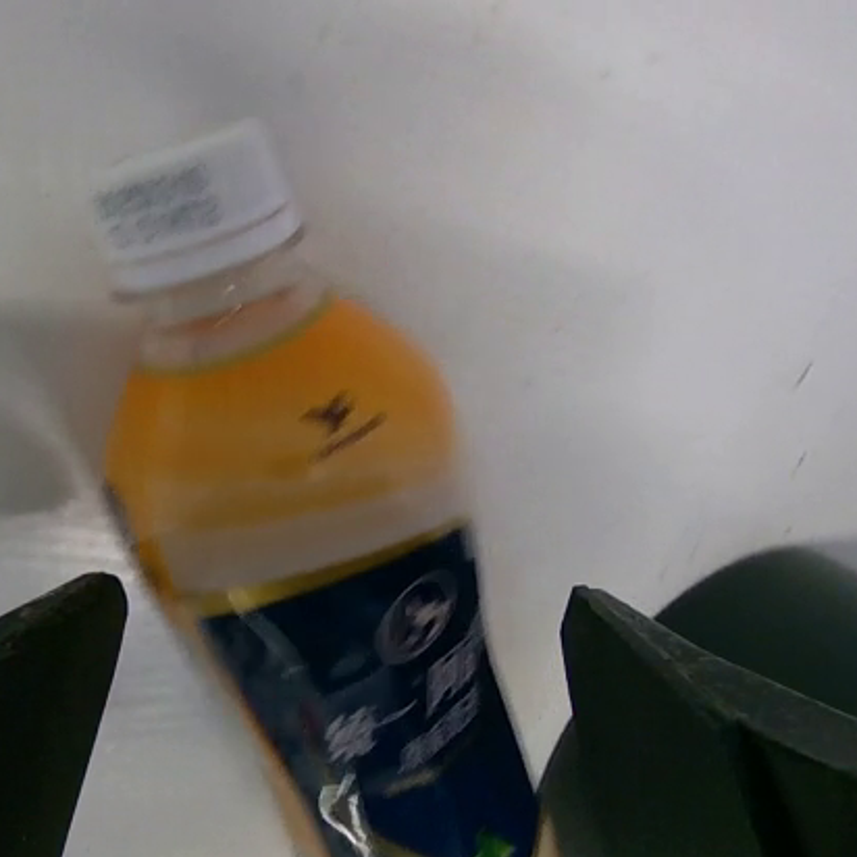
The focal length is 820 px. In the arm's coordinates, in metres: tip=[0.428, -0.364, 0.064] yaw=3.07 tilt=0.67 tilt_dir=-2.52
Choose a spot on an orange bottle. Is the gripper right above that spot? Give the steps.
Orange bottle: pixel (290, 456)
Going straight down, the gripper lands at: (339, 598)
Error right in the image ≈ -0.010 m
Error up in the image ≈ 0.032 m
Image right, in the arm's axes = (cos(yaw), sin(yaw)) = (cos(3.07), sin(3.07)) = (-0.997, 0.072)
Image up, in the arm's axes = (-sin(yaw), cos(yaw)) = (-0.072, -0.997)
Move = error right × image right + error up × image up = -0.010 × (-0.997, 0.072) + 0.032 × (-0.072, -0.997) = (0.008, -0.033) m
New position = tip + move = (0.428, -0.364) + (0.008, -0.033) = (0.436, -0.397) m
Length of the move = √(0.008² + (-0.033)²) = 0.034 m
Lined up (within 0.02 m)? 0.034 ≥ 0.02, so no
